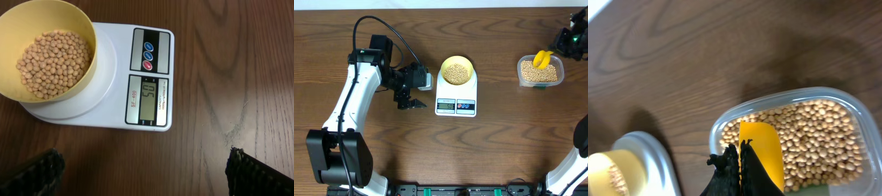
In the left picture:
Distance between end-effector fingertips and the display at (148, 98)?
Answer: around 14.9 cm
